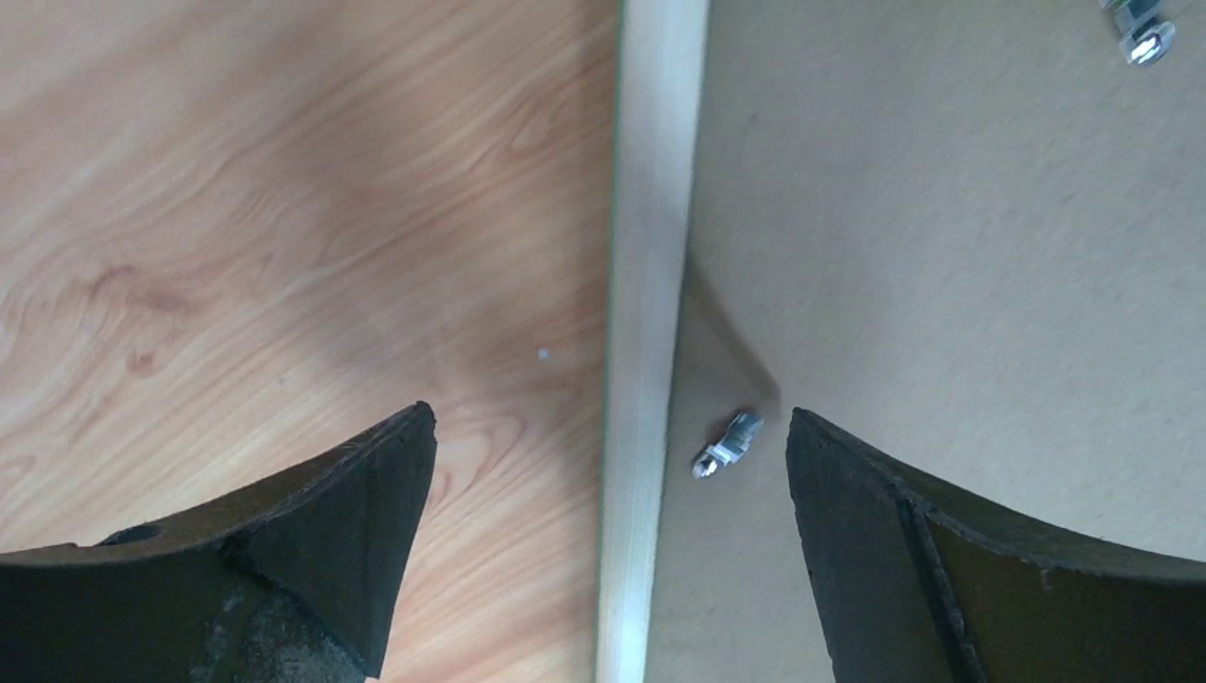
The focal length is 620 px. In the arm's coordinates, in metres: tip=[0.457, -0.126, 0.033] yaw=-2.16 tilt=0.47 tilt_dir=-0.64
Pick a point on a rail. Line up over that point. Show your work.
Rail: pixel (647, 285)
Where the gripper would land: (607, 392)
Gap right in the image ≈ 0.009 m
Gap up in the image ≈ 0.031 m
Image right, in the arm's axes = (cos(yaw), sin(yaw)) = (cos(-2.16), sin(-2.16)) = (-0.556, -0.831)
Image up, in the arm's axes = (-sin(yaw), cos(yaw)) = (0.831, -0.556)
Move = gap right × image right + gap up × image up = 0.009 × (-0.556, -0.831) + 0.031 × (0.831, -0.556) = (0.021, -0.025) m
New position = tip + move = (0.457, -0.126) + (0.021, -0.025) = (0.478, -0.151) m
Distance to move = √(0.021² + (-0.025)²) = 0.033 m
Lined up before moving (within 0.02 m)? 0.033 ≥ 0.02, so no
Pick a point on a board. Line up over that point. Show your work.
Board: pixel (967, 256)
Where the gripper would land: (607, 392)
Gap right in the image ≈ 0.091 m
Gap up in the image ≈ 0.036 m
Image right, in the arm's axes = (cos(yaw), sin(yaw)) = (cos(-2.16), sin(-2.16)) = (-0.556, -0.831)
Image up, in the arm's axes = (-sin(yaw), cos(yaw)) = (0.831, -0.556)
Move = gap right × image right + gap up × image up = 0.091 × (-0.556, -0.831) + 0.036 × (0.831, -0.556) = (-0.021, -0.096) m
New position = tip + move = (0.457, -0.126) + (-0.021, -0.096) = (0.436, -0.222) m
Distance to move = √((-0.021)² + (-0.096)²) = 0.098 m
Lined up before moving (within 0.02 m)? 0.098 ≥ 0.02, so no
